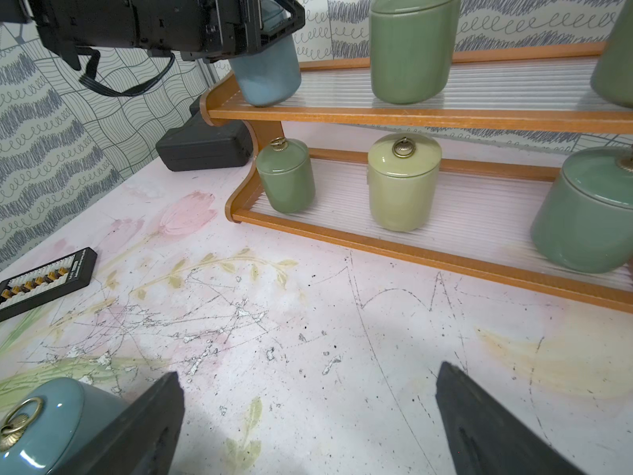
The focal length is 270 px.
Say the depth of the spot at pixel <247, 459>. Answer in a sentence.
The depth of the spot at pixel <247, 459> is 0.23 m.
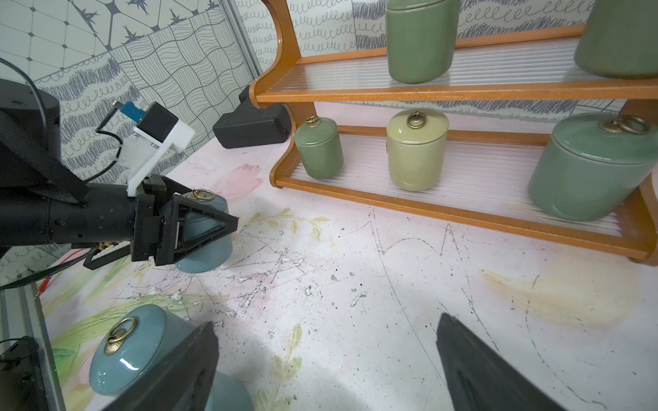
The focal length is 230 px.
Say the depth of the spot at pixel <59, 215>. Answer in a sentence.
The depth of the spot at pixel <59, 215> is 0.20 m.
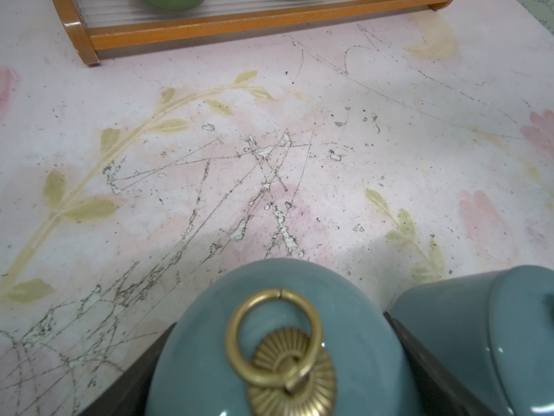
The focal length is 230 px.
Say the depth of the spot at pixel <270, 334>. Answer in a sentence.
The depth of the spot at pixel <270, 334> is 0.06 m.
